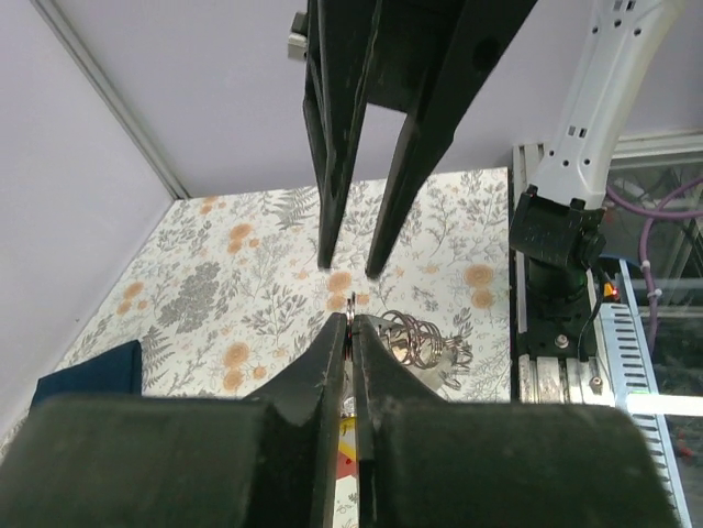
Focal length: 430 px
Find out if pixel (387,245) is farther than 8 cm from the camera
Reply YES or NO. YES
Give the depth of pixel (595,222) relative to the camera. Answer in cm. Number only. 42.4
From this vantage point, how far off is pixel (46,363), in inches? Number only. 27.9
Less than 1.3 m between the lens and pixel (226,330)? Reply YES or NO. YES
